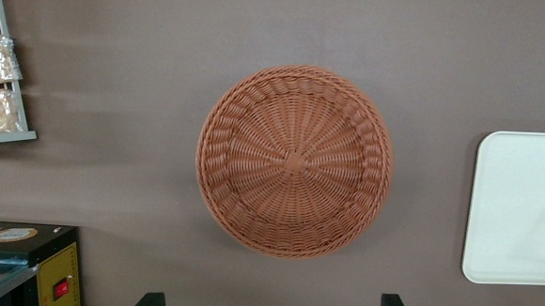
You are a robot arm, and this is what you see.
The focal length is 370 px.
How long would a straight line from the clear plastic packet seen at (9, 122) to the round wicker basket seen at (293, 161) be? 0.436 metres
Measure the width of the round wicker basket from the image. 0.289 metres
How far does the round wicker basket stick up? 0.060 metres
